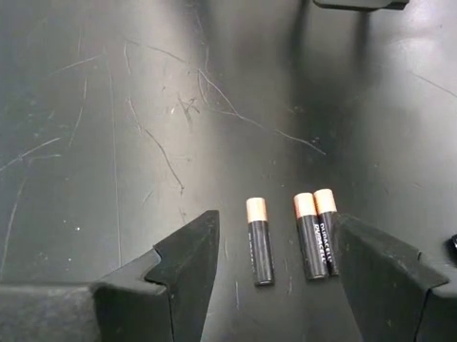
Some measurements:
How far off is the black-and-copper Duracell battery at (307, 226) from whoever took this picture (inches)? 6.5 in
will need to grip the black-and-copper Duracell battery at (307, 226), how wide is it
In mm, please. 12 mm
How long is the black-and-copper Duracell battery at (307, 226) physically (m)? 0.046 m
